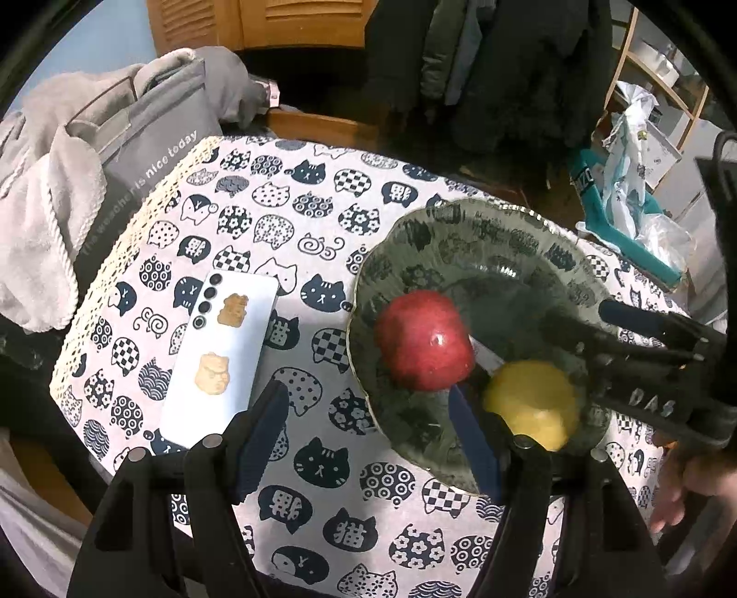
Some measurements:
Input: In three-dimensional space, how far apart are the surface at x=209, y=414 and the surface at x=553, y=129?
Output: 68.8 cm.
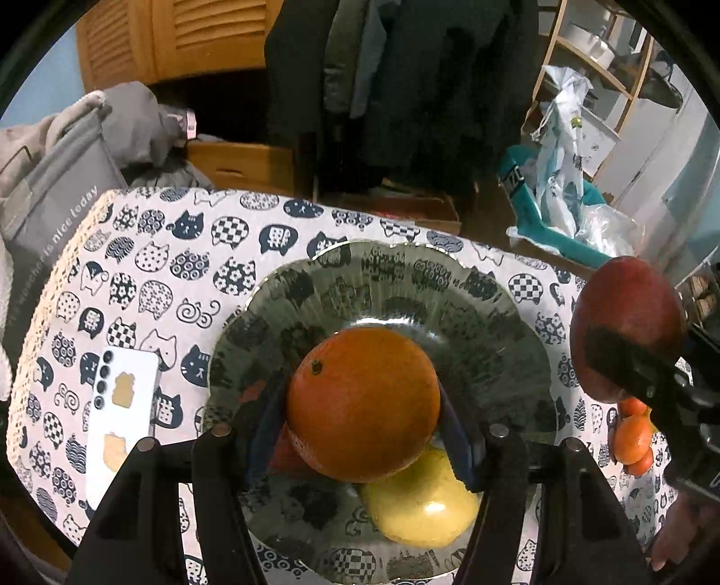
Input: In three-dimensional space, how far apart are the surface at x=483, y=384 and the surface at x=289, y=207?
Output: 24.3 cm.
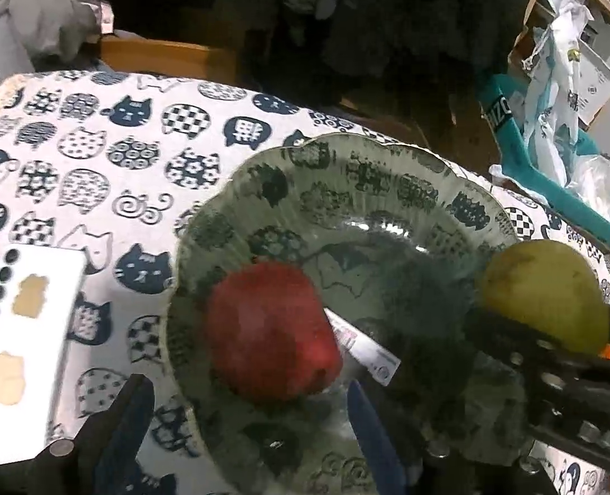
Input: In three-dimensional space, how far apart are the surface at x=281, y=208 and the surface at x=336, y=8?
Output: 33.7 cm.
